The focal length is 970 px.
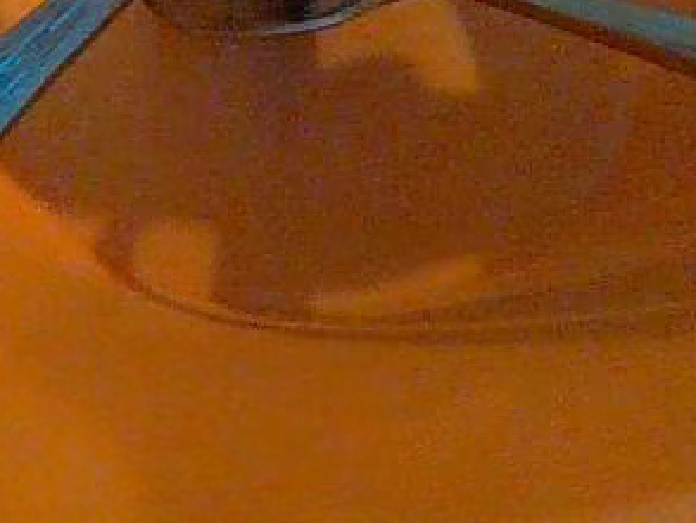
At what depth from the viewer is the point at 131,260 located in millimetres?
111

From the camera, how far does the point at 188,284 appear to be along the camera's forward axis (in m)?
0.111

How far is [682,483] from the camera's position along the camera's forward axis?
0.051m

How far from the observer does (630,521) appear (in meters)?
0.050

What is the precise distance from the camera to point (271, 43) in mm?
129

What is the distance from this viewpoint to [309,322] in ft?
0.314

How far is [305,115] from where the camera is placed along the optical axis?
0.126m

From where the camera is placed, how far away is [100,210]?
4.50 inches
